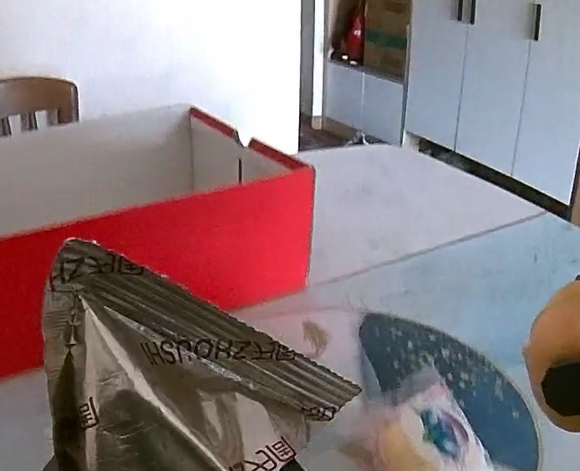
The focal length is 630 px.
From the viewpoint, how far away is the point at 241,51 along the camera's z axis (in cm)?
145.1

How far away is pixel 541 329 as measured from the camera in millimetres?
212

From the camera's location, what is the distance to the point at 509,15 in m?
2.280

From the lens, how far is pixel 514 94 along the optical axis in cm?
237.5

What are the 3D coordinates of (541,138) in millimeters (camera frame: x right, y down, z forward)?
(1000, -398, 2324)

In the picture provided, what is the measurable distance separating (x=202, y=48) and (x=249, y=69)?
140 mm

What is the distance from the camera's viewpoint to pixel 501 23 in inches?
91.59

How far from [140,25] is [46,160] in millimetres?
830

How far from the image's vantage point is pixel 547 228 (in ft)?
2.230

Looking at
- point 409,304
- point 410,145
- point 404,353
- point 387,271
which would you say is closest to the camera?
point 404,353

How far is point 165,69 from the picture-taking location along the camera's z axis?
4.446 ft

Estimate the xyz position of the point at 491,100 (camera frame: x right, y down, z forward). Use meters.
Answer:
(0.851, -0.567, 2.484)

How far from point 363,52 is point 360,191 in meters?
2.502

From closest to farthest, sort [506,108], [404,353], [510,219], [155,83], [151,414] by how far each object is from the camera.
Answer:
1. [151,414]
2. [404,353]
3. [510,219]
4. [155,83]
5. [506,108]

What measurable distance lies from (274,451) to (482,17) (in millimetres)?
2589

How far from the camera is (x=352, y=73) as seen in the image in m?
3.150

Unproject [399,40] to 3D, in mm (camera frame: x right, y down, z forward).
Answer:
(537, -914, 2829)

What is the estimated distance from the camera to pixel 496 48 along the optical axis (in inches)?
93.67

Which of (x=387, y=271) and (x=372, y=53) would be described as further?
(x=372, y=53)

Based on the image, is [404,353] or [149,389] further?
[404,353]

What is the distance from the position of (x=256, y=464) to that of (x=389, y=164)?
72.2cm

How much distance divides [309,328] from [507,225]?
0.317 m
